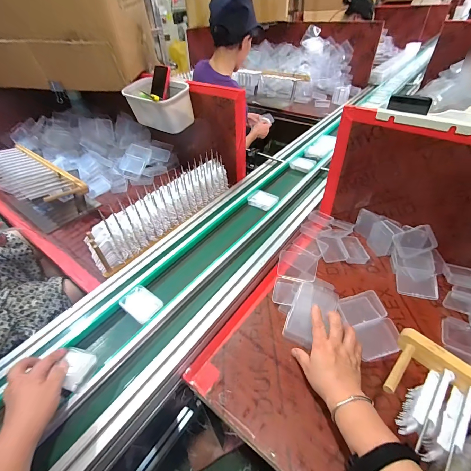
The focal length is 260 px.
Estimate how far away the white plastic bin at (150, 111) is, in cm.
89.5
